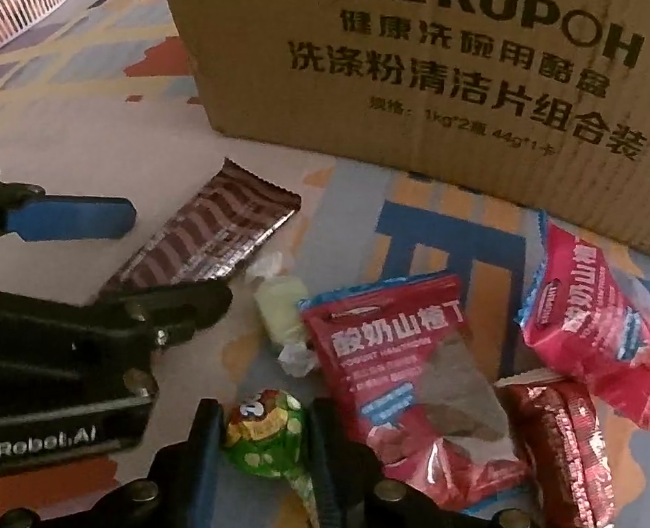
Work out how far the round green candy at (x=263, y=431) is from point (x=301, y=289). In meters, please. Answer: 0.054 meters.
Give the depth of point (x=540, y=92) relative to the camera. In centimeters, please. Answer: 11.9 centimeters.
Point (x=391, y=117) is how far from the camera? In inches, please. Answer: 6.2 inches.
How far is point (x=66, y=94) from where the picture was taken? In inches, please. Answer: 10.4 inches.
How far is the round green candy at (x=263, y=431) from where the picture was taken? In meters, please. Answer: 0.102 meters.
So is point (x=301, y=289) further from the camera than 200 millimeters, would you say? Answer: No.
